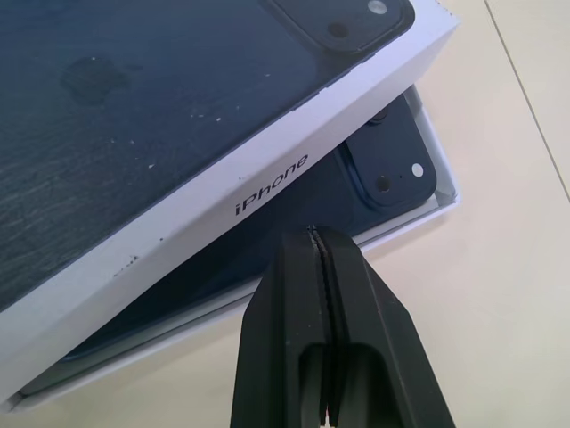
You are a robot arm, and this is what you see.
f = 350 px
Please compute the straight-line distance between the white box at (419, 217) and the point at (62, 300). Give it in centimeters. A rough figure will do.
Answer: approximately 13 centimeters
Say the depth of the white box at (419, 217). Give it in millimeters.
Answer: approximately 149 millimeters
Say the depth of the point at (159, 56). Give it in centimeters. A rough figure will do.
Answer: approximately 9 centimeters
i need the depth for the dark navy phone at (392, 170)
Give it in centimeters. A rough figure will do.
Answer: approximately 14 centimeters
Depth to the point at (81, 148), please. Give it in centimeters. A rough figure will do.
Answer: approximately 8 centimeters
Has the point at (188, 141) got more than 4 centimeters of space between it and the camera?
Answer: yes
